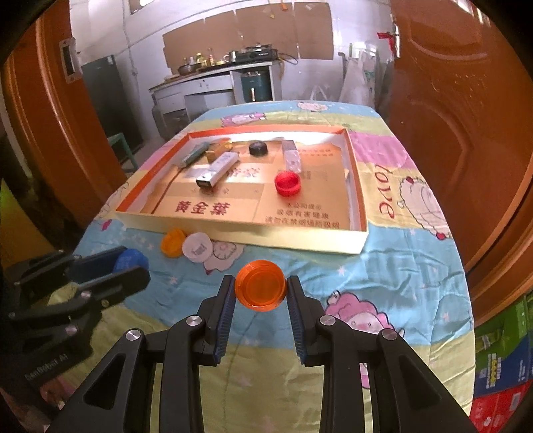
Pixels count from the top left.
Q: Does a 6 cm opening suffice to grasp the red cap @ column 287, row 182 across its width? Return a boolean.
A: true
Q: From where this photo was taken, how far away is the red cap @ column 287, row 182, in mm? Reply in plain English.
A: The z-distance from the camera to the red cap @ column 287, row 182 is 244 mm.
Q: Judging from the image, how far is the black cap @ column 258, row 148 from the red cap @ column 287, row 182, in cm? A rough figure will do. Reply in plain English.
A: The black cap @ column 258, row 148 and the red cap @ column 287, row 182 sit about 10 cm from each other.
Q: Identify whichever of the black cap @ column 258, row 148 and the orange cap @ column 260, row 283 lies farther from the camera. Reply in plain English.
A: Comparing the orange cap @ column 260, row 283 and the black cap @ column 258, row 148, the more distant object is the black cap.
